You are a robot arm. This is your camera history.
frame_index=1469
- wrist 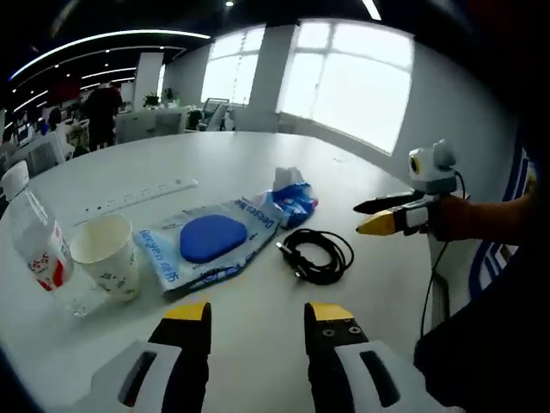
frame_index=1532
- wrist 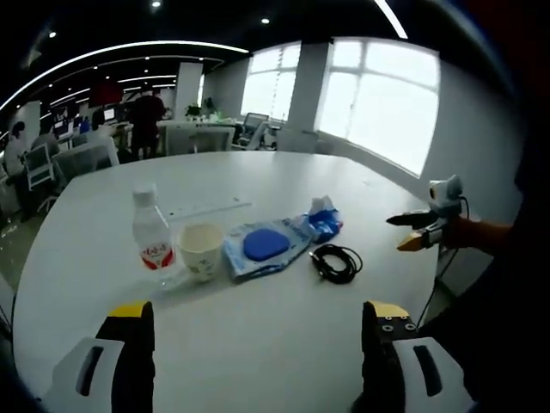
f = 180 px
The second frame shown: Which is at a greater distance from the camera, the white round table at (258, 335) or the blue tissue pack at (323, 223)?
Of the two, the white round table at (258, 335) and the blue tissue pack at (323, 223), the farther is the blue tissue pack.
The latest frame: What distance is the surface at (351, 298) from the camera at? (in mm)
The surface at (351, 298) has a depth from the camera of 300 millimetres.
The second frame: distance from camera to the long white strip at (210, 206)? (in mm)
The long white strip at (210, 206) appears at a camera distance of 500 millimetres.
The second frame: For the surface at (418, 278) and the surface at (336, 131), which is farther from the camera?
Of the surface at (418, 278) and the surface at (336, 131), the one farther from the camera is the surface at (336, 131).
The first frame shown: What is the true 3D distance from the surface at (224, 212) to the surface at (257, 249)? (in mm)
The actual distance between the surface at (224, 212) and the surface at (257, 249) is close to 90 millimetres.
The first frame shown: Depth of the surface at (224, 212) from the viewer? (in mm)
The distance from the camera to the surface at (224, 212) is 303 millimetres.
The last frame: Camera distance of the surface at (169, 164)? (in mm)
Measured from the camera, the surface at (169, 164) is 747 millimetres away.
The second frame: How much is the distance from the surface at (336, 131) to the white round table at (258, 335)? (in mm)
Going straight from the surface at (336, 131) to the white round table at (258, 335) covers 2922 millimetres.
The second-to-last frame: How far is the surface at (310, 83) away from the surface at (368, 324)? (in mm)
The distance of the surface at (310, 83) from the surface at (368, 324) is about 2838 millimetres.
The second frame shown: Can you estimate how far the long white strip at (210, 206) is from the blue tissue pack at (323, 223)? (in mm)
The estimated distance from the long white strip at (210, 206) to the blue tissue pack at (323, 223) is 311 millimetres.
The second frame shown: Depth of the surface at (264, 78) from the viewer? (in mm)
The range from the camera to the surface at (264, 78) is 3375 millimetres.
